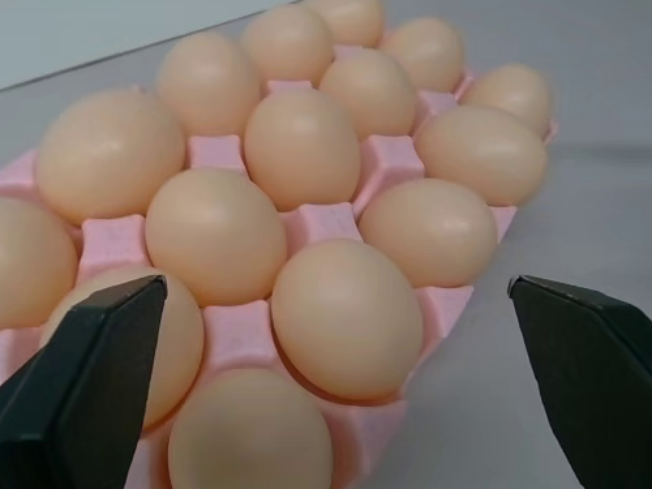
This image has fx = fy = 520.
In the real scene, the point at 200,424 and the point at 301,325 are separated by 3.5 cm, point to point.
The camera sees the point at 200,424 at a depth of 11.4 cm.
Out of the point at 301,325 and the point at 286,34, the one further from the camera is the point at 286,34.
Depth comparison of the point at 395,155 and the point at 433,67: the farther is the point at 433,67.
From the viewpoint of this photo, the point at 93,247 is 14.0 cm away.
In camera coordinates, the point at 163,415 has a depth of 12.3 cm.
